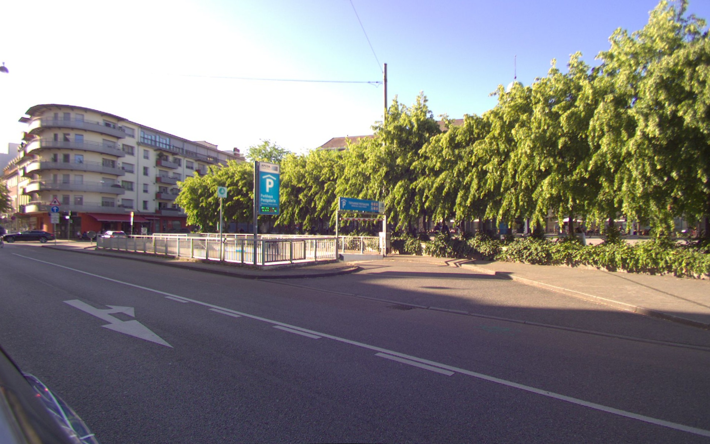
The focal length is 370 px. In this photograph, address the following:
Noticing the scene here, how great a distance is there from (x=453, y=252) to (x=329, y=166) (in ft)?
41.2

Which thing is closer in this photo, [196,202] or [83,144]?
[196,202]

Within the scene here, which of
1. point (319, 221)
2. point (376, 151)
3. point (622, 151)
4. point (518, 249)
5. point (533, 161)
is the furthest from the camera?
point (319, 221)

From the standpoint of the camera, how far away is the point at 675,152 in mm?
10370

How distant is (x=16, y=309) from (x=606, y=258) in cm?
1563

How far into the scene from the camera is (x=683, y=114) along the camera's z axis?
1050 cm

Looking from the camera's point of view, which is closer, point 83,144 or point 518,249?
point 518,249

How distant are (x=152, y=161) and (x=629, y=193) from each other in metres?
68.3

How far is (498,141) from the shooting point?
15109 mm

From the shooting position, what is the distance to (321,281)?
1141 cm

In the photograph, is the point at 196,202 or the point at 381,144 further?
the point at 196,202

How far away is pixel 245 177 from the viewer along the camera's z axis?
32.5 meters

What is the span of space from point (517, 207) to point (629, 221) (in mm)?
3816

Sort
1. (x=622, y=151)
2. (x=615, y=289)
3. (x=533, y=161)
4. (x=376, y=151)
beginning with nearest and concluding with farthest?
1. (x=615, y=289)
2. (x=622, y=151)
3. (x=533, y=161)
4. (x=376, y=151)

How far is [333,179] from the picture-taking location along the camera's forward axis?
2662 centimetres

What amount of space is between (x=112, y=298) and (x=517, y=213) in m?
13.6

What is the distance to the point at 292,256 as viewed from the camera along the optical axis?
47.2ft

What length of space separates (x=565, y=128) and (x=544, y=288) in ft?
18.2

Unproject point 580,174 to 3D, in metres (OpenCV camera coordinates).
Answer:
(7.82, -1.54, 12.50)

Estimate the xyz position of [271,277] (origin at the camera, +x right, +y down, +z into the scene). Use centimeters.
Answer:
(-252, 178, 1191)

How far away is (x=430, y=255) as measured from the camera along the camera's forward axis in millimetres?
19238

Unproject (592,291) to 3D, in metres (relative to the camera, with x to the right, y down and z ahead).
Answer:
(5.77, 1.63, 8.75)

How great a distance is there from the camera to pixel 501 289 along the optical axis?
9.58m
